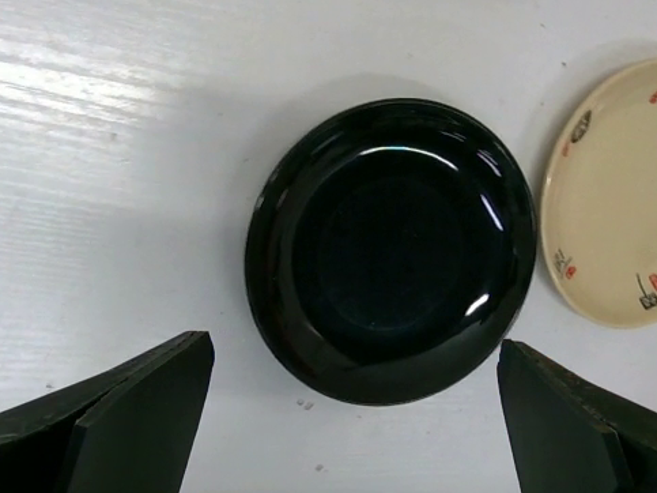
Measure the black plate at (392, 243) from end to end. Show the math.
Actual span ≈ 14.9 cm
Edge pixels: (390, 100), (390, 403)
Span in pixels = 403 - 100 = 303 px
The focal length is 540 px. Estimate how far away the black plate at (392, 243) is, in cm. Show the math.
Depth = focal length · actual span / span in pixels = 540 · 14.9 / 303 = 26.6 cm
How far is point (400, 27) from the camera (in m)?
0.25
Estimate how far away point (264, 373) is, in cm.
26.9
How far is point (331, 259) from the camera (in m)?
0.26
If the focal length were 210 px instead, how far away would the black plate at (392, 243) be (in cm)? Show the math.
Depth = focal length · actual span / span in pixels = 210 · 14.9 / 303 = 10.3 cm
